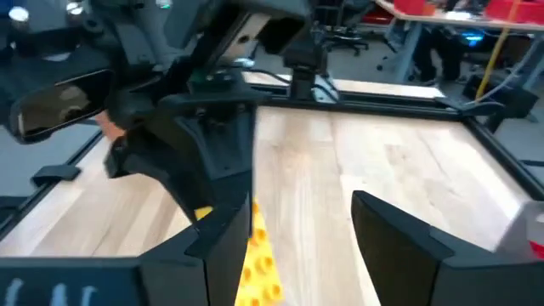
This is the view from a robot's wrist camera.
Depth estimate for the point at 520,137, please. In inches, please.
~83.0 inches.
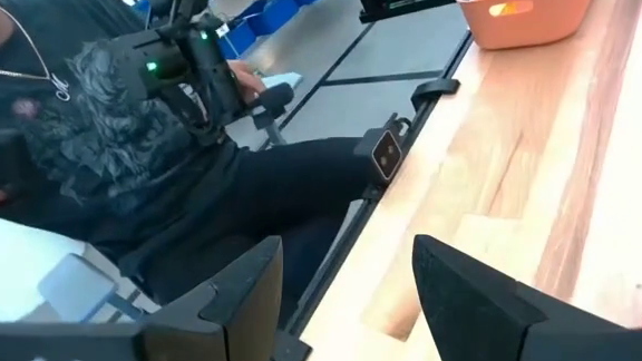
Depth estimate for the point at 440,246, please. In inches, please.
~3.8 inches.
